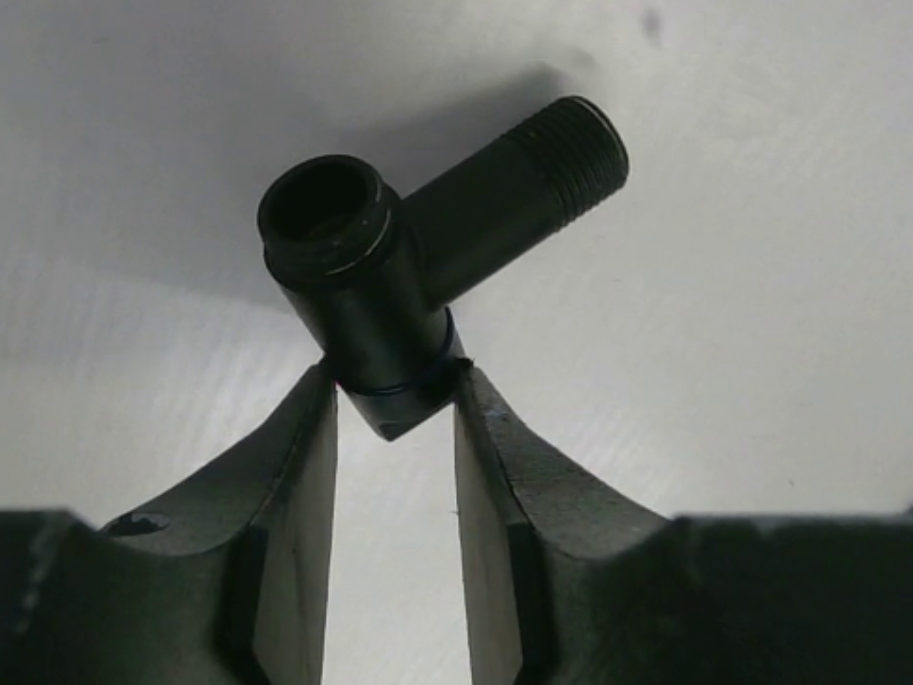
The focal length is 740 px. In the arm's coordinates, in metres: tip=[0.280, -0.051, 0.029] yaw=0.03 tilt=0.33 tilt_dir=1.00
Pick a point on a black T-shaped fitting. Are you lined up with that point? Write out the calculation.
Black T-shaped fitting: pixel (370, 265)
Going straight down, the gripper lands at: (398, 381)
Gap right in the picture ~ -0.007 m
Gap up in the picture ~ 0.038 m
Picture right, in the arm's axes = (cos(yaw), sin(yaw)) = (cos(0.03), sin(0.03)) = (1.000, 0.030)
Picture up, in the arm's axes = (-sin(yaw), cos(yaw)) = (-0.030, 1.000)
Move = gap right * picture right + gap up * picture up = -0.007 * (1.000, 0.030) + 0.038 * (-0.030, 1.000) = (-0.008, 0.038) m
Goal = tip + move = (0.280, -0.051) + (-0.008, 0.038) = (0.272, -0.013) m
Distance to move = sqrt((-0.008)**2 + 0.038**2) = 0.039 m
Lined up (within 0.02 m)? 0.039 >= 0.02, so no
